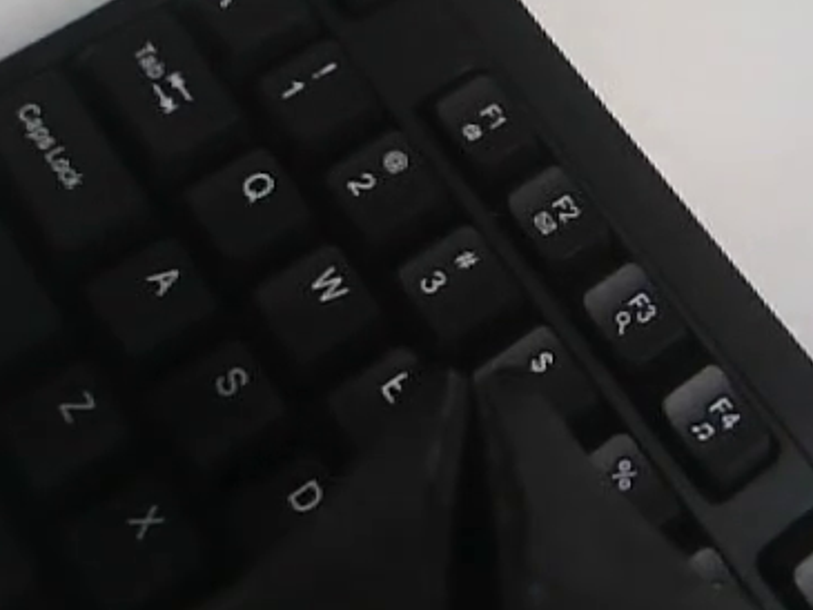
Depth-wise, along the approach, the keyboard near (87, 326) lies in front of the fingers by 4 centimetres.
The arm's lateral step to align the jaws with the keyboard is 5 centimetres left.
